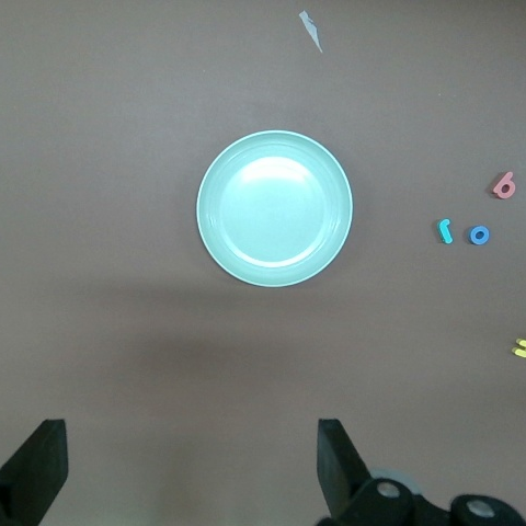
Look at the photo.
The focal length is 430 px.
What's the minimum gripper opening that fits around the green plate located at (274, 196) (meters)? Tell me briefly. Just about 0.196 m.
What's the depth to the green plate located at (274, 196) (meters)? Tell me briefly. Estimated at 0.556 m.
